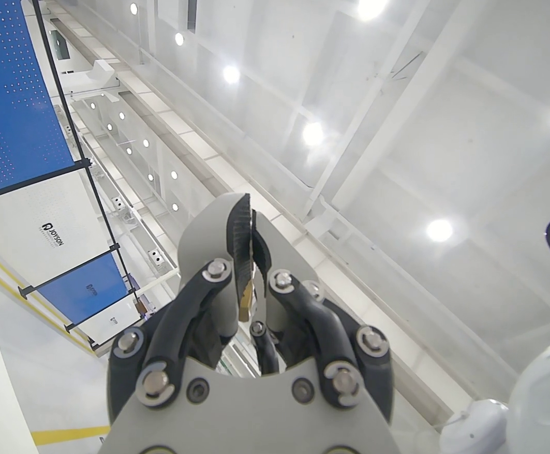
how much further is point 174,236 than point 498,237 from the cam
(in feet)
12.6
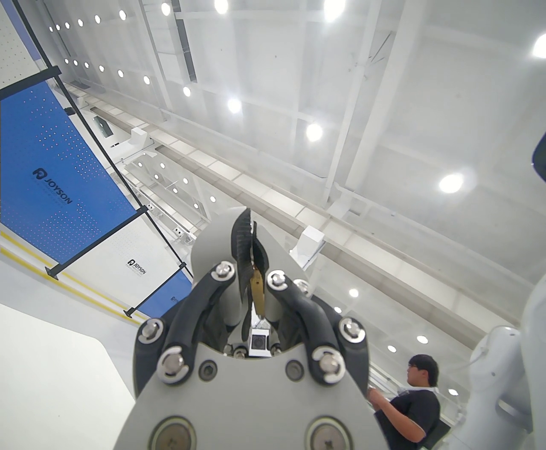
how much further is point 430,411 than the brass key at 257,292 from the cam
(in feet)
2.5
